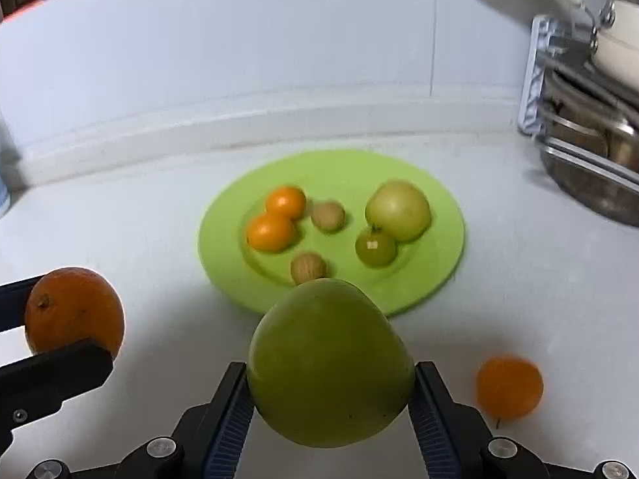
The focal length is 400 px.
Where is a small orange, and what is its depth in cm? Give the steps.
Position in the image: (268, 233)
Endpoints: (245, 232), (296, 232)
Size in the image = 296 - 245 = 51 px
Actual size ≈ 4.1 cm
Depth = focal length × actual size / size in the image = 400 × 4.1 / 51 = 32.2 cm
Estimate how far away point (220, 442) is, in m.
0.082
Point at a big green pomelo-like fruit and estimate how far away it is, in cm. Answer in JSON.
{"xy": [330, 368], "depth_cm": 9.4}
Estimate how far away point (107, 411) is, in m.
0.228
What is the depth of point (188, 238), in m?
0.355
